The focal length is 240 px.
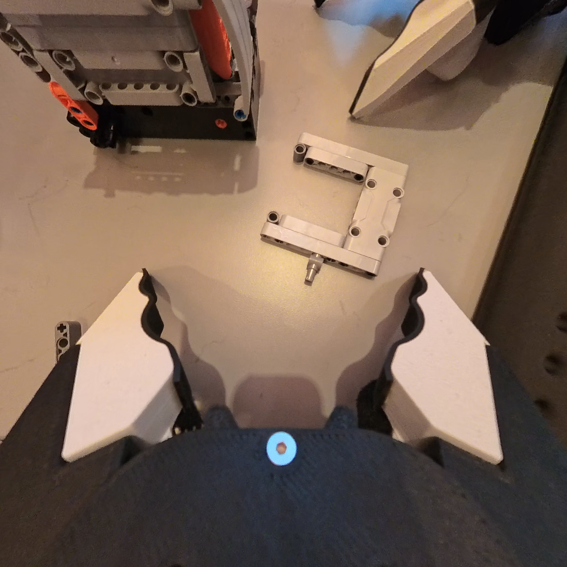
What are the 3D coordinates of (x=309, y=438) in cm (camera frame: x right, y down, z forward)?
(0.6, 3.3, 5.1)

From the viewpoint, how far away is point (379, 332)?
5.29 inches

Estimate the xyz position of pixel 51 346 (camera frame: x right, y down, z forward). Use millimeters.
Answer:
(-130, 35, 133)

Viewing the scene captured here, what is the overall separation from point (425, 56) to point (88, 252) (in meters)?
0.216

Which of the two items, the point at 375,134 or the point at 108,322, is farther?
the point at 375,134

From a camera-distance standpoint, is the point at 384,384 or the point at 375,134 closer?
the point at 384,384

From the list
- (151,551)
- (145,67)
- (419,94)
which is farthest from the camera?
(419,94)

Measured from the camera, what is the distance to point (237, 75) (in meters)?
0.130

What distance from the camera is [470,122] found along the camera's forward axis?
158 millimetres

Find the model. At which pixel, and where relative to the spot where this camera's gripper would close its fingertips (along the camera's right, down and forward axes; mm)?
(147, 70), offset (-63, -83, -41)

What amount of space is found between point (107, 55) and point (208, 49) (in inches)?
1.68

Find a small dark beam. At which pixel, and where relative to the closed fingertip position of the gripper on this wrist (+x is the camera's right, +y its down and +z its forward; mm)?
(65, 339), offset (-118, 45, -23)

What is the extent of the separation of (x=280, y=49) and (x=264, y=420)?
0.797ft

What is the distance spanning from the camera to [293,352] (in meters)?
0.133

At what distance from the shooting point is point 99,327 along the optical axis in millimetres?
84

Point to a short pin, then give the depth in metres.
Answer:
(313,269), 0.137 metres

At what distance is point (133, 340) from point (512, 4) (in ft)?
0.822

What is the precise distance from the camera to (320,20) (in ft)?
0.569

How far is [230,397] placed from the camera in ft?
0.422

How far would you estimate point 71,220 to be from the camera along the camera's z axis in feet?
0.481
